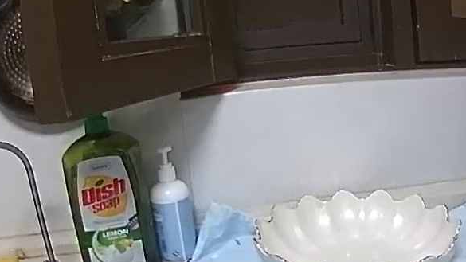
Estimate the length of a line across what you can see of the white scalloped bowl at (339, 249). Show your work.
True span: about 27.3 cm
Opposite edges: (256, 246), (456, 246)
Span in the image = 456 - 256 = 200 px
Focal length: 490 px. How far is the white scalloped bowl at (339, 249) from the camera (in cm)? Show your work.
Depth = focal length * true span / span in the image = 490 * 27.3 / 200 = 66.9 cm
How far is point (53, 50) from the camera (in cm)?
46.0
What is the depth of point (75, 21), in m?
0.469
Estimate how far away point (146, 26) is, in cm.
67.9
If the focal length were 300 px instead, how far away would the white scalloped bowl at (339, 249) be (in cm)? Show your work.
Depth = focal length * true span / span in the image = 300 * 27.3 / 200 = 41.0 cm
